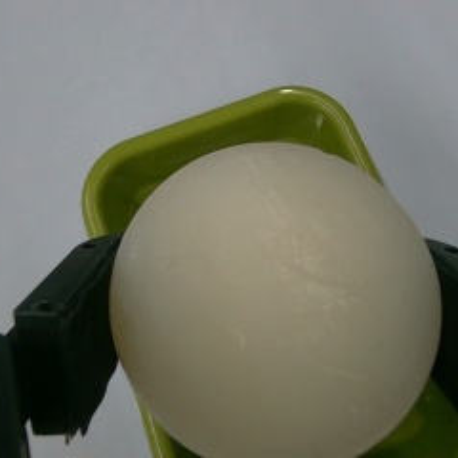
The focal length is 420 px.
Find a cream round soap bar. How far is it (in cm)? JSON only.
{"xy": [275, 289], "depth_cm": 7.0}
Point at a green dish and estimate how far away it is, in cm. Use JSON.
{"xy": [292, 115], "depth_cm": 14.1}
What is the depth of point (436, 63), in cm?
17.9
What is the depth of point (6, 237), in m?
0.17
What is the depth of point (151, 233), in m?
0.08
